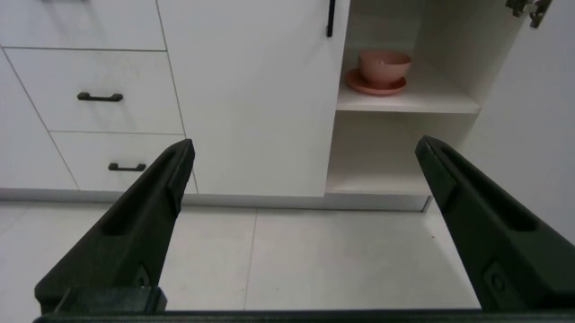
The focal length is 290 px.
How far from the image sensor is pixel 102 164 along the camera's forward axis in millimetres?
860

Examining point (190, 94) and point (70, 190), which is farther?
point (70, 190)

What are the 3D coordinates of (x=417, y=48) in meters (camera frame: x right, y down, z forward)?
(0.489, -0.450, 1.111)

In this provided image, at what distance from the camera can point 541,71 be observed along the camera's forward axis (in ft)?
1.988

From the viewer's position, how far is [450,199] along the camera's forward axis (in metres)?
0.105

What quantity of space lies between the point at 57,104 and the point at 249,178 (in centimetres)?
52.9

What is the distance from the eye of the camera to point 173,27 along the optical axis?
2.069 ft

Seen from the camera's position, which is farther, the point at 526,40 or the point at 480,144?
the point at 480,144

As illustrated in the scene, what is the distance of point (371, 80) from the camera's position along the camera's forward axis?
81.9cm

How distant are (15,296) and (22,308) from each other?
46 millimetres

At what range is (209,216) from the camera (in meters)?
0.964

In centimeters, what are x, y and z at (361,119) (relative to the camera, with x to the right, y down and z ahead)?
(29.5, -18.9, 117.9)

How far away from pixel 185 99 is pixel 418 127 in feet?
2.558

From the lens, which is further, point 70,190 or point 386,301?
point 70,190

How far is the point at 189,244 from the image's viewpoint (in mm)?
885

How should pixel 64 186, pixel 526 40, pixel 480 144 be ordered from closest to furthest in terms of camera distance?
pixel 526 40
pixel 480 144
pixel 64 186

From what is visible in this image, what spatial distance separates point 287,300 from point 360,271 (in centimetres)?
22.8

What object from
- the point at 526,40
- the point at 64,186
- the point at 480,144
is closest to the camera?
the point at 526,40

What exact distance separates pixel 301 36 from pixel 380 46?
25.16 inches

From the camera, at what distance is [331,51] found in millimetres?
660

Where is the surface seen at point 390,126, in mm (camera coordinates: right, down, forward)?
(400, -156, 1150)

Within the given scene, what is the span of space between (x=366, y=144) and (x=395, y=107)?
32.5 centimetres

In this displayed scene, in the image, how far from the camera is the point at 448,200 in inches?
4.14
